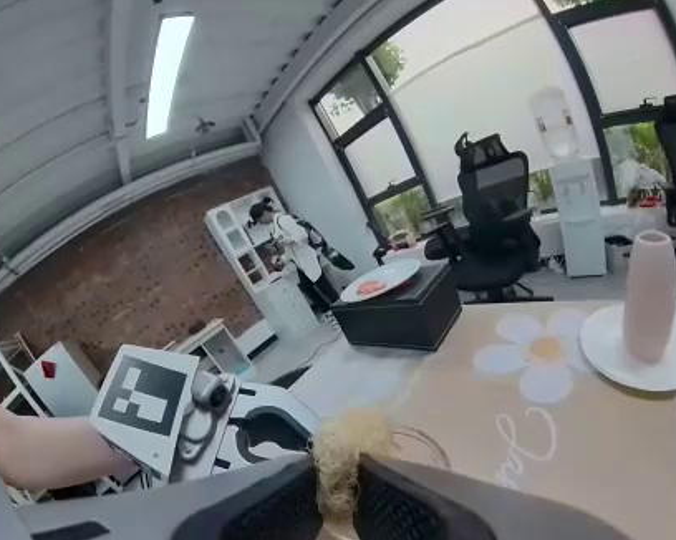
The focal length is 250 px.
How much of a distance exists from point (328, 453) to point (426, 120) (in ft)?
9.32

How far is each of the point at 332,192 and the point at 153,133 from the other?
198.2cm

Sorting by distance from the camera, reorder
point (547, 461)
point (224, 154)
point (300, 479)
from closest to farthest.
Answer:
point (300, 479) → point (547, 461) → point (224, 154)

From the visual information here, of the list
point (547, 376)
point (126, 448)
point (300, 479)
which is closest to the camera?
point (300, 479)

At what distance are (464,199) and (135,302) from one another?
3.35 metres

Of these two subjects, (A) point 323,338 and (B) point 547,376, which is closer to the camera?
(B) point 547,376

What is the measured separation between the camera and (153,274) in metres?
2.56

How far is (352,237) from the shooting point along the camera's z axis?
328.1cm

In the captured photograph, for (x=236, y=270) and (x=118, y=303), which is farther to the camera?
(x=236, y=270)

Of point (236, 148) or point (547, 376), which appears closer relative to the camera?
point (547, 376)

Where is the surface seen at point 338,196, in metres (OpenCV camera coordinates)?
(0.009, -0.900, 3.095)

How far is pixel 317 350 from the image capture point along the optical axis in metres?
2.51

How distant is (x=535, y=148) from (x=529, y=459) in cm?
253.1

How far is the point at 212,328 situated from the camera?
2525 millimetres

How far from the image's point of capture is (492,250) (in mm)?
1544

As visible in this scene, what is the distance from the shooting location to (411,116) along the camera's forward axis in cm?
237.9

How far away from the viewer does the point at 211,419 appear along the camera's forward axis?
0.508 feet

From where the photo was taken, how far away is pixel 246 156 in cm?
332.1

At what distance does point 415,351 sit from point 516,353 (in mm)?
155

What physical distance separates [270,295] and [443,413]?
112.14 inches

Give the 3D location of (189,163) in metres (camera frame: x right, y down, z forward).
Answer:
(-1.712, -1.327, 2.731)

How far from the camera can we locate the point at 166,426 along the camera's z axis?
125 mm

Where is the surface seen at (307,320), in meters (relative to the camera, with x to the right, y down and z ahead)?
(-0.393, 0.632, 3.113)
